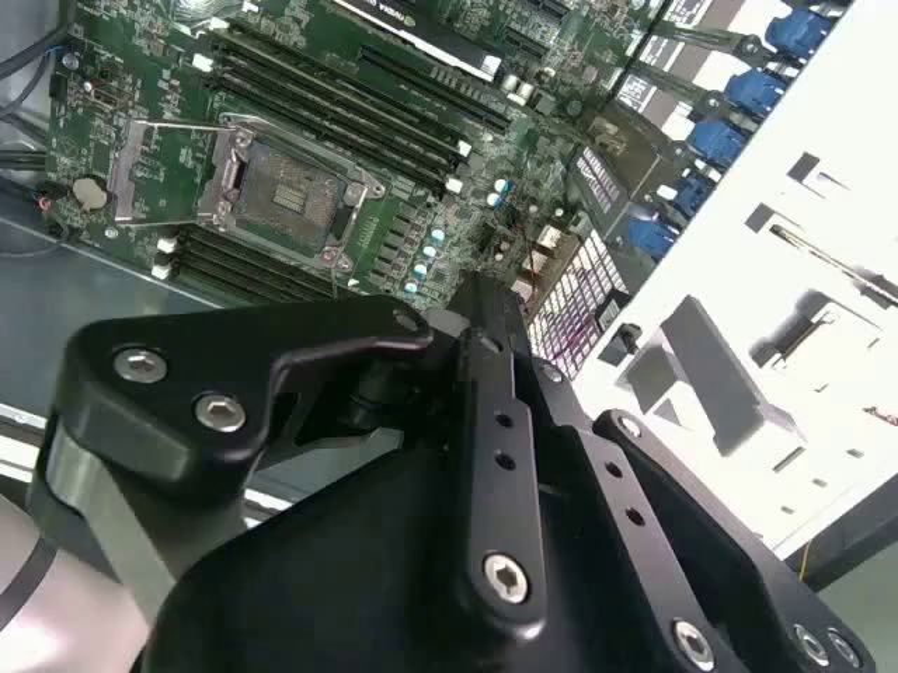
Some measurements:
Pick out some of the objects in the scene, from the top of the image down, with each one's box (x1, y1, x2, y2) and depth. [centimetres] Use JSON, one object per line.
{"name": "green motherboard", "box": [48, 0, 659, 308], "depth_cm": 32.5}
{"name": "blue plastic connector", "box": [765, 8, 835, 59], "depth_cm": 18.3}
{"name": "blue plastic connector", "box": [724, 70, 786, 119], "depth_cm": 18.9}
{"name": "blue plastic connector", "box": [688, 121, 748, 170], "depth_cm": 19.9}
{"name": "blue plastic connector", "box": [671, 174, 714, 219], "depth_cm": 21.2}
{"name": "blue plastic connector", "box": [627, 217, 679, 261], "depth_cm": 21.4}

